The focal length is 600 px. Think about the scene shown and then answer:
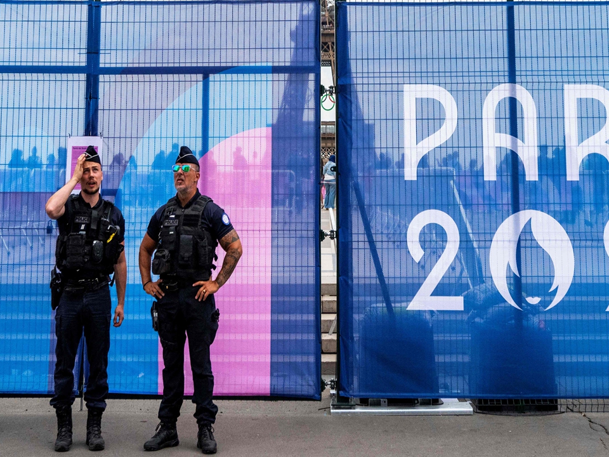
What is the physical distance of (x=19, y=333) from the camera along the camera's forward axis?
5.25 metres

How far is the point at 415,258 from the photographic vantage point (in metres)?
5.16

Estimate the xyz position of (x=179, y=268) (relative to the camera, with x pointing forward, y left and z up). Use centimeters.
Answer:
(426, 89, -29)

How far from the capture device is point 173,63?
5.34 meters

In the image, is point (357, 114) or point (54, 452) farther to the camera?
point (357, 114)

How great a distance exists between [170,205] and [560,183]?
328 centimetres

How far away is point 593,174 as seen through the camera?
5241mm

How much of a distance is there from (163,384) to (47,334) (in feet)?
4.98

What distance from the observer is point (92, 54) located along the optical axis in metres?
5.38

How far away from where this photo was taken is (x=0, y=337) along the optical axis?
5.24 m

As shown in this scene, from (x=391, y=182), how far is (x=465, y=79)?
3.64 feet

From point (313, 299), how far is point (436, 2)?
2804mm

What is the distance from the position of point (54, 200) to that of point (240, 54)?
84.8 inches

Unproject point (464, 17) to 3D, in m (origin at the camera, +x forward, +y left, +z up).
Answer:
(5.29, -1.39, 1.83)

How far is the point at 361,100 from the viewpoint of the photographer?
5231 millimetres

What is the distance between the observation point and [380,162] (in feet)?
17.1

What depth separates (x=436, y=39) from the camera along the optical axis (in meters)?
5.28

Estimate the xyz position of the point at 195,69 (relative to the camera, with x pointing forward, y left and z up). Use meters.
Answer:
(5.35, 0.98, 1.42)

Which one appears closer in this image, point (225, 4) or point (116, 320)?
point (116, 320)

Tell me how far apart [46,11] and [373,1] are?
2938 millimetres
